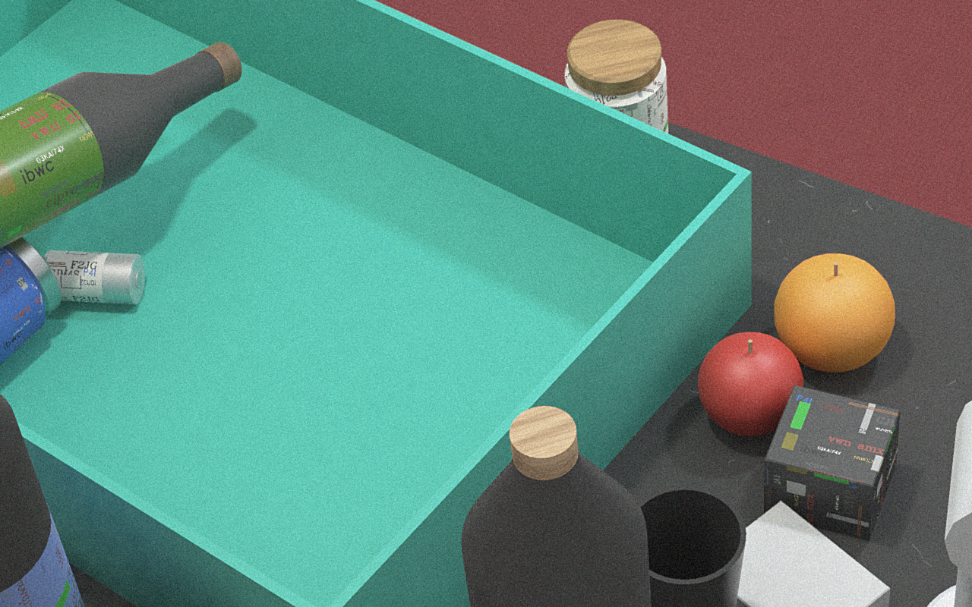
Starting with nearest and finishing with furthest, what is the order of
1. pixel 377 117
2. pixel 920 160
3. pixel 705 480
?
pixel 705 480 < pixel 377 117 < pixel 920 160

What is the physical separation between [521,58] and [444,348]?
164.5 centimetres

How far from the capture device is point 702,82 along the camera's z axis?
119.87 inches

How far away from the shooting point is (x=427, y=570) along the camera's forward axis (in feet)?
4.234

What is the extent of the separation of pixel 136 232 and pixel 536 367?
0.305 m

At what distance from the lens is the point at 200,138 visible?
165.3cm

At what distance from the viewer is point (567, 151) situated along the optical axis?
1.516m

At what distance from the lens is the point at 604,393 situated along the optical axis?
1.382 m

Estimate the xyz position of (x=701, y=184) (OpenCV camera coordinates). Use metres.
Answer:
(0.133, -0.073, 1.449)

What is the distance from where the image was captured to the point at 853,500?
1.352 metres

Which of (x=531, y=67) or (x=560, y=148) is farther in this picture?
(x=531, y=67)

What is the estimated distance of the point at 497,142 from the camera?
1561 millimetres

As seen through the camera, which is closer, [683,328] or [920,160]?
[683,328]

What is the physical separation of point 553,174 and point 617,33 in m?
0.106

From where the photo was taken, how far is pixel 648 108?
1.491 metres

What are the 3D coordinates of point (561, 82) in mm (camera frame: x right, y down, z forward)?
(99, -289, 3067)

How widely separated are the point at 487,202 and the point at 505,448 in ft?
1.043
